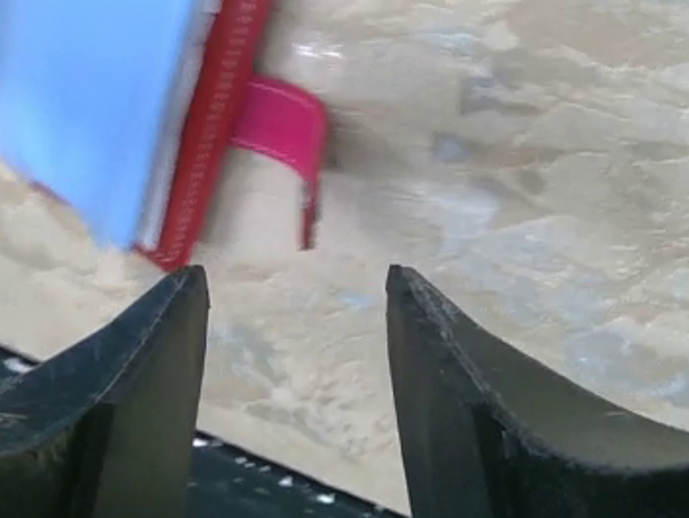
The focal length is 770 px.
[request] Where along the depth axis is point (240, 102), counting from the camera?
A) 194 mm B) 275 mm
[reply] A
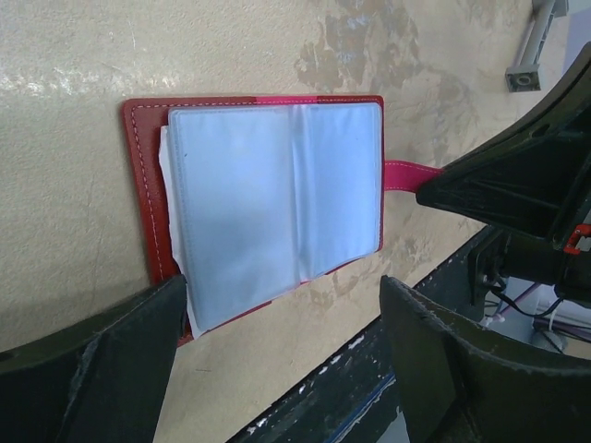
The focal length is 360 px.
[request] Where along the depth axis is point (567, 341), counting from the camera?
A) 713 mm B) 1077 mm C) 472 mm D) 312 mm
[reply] A
